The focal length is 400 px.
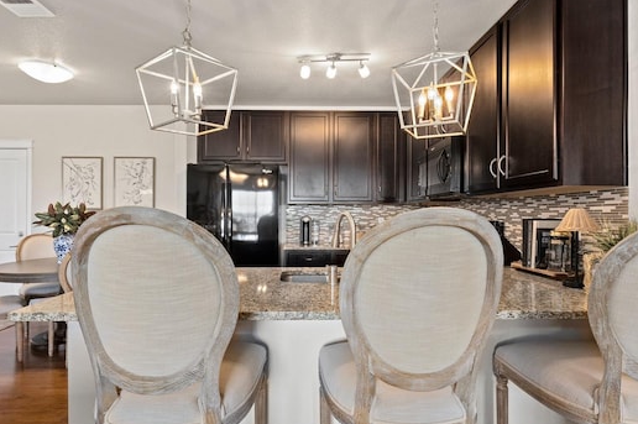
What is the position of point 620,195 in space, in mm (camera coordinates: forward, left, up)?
(1868, -1377, 74)

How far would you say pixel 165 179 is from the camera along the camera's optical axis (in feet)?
14.8

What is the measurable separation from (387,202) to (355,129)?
860 mm

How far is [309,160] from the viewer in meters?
4.29

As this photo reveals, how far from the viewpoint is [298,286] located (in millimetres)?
1643

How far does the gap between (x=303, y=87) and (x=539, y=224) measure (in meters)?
2.30

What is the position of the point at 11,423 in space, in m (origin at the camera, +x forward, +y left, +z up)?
(2.22, 1.72, -1.18)

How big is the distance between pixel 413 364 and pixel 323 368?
1.17ft

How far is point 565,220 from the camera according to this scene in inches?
71.0

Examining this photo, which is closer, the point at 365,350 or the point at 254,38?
the point at 365,350

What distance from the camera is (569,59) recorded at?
176cm

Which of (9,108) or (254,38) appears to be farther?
(9,108)

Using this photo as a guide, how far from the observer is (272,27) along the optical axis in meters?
2.49

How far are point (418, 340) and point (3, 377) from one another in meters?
3.20

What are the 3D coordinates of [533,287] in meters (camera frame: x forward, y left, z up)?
(1.67, -0.88, -0.31)

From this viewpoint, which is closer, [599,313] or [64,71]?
[599,313]

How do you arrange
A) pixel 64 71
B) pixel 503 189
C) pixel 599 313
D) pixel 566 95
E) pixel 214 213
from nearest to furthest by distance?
pixel 599 313 → pixel 566 95 → pixel 503 189 → pixel 64 71 → pixel 214 213

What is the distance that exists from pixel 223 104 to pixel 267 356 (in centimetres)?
333

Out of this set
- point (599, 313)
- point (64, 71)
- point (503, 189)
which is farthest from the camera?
point (64, 71)

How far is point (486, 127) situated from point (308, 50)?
130 centimetres

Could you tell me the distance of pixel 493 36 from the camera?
2354mm

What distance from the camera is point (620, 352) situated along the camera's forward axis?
3.36 ft

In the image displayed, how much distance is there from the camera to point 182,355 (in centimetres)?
101
